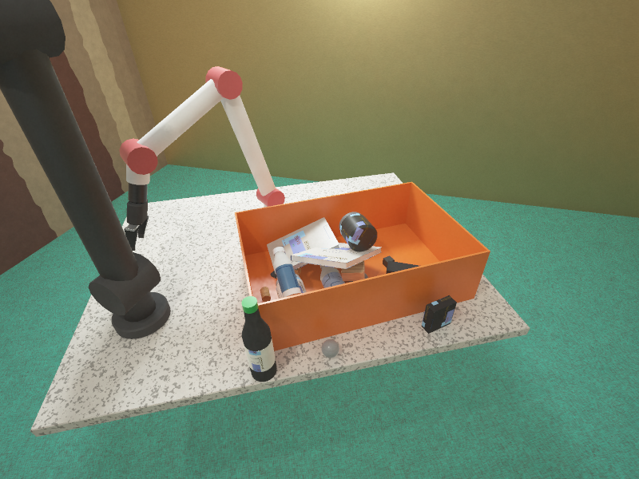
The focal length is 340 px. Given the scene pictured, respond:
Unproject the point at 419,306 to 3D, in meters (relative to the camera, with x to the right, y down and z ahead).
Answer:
(0.266, 0.179, 0.913)

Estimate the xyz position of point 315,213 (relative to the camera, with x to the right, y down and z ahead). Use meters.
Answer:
(-0.012, -0.085, 1.127)

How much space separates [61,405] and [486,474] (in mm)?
1536

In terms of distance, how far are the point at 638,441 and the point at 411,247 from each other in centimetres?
141.6

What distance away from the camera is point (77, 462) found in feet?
4.879

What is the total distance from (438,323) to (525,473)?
1.074 metres

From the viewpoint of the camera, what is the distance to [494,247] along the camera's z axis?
8.511ft

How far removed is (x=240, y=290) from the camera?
1.014 m

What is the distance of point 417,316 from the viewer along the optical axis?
0.919 metres

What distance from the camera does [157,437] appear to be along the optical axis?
1.560 m

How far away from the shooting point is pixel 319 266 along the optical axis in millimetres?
1088

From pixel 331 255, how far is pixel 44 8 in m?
0.720

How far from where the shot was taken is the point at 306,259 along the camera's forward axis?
2.950 feet

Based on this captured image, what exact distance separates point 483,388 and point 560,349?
543 mm

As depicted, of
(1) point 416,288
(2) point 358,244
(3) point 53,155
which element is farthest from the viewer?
(2) point 358,244

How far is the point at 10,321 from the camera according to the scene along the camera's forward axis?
213.9 centimetres

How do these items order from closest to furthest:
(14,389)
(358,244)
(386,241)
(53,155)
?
(53,155) < (358,244) < (386,241) < (14,389)

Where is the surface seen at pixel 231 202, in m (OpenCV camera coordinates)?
(-0.368, -0.155, 1.431)

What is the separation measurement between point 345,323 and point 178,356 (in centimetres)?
41.7

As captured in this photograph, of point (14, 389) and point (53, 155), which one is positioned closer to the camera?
point (53, 155)

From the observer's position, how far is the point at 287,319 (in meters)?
0.792

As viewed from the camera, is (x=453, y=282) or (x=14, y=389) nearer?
(x=453, y=282)
